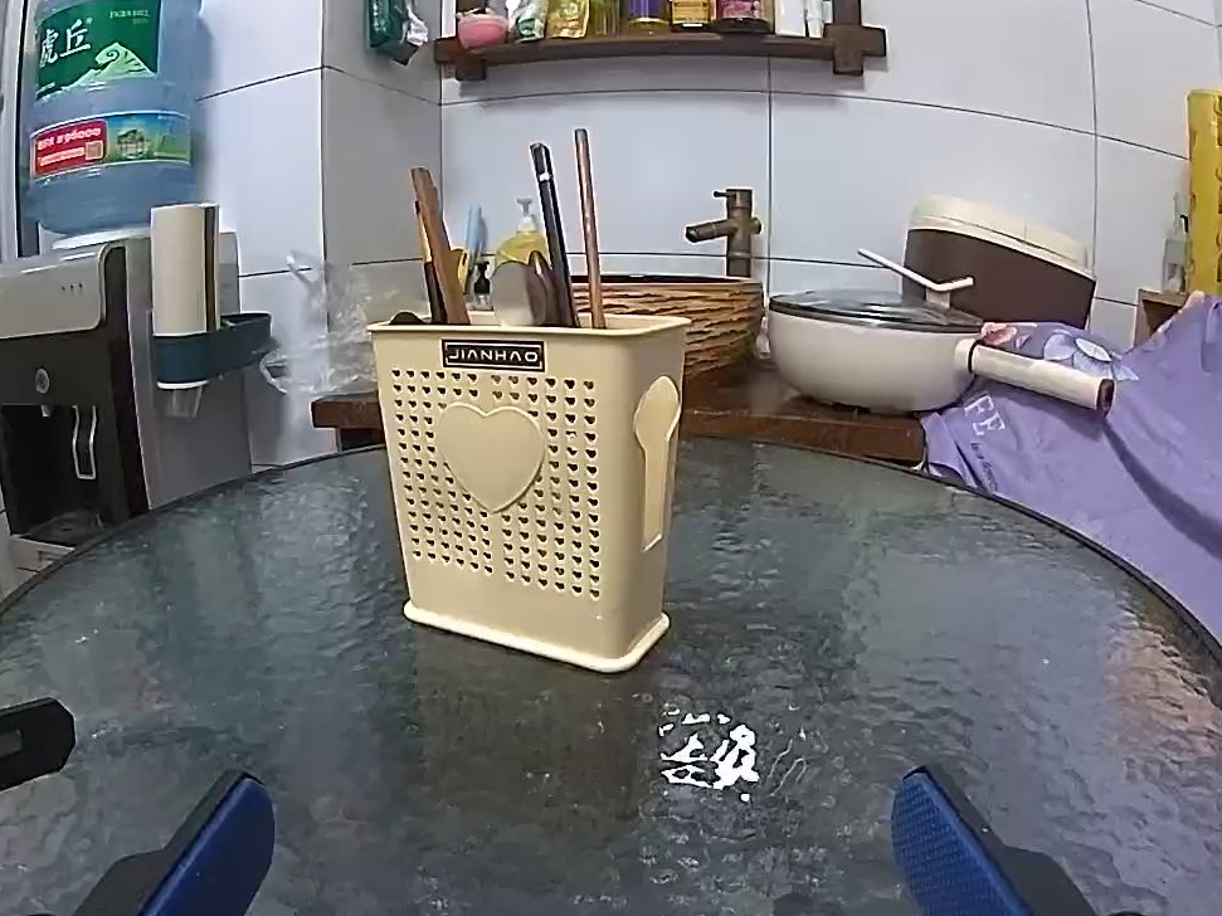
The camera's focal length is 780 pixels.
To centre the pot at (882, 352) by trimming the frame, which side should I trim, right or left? Left
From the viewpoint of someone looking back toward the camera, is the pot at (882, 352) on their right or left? Left
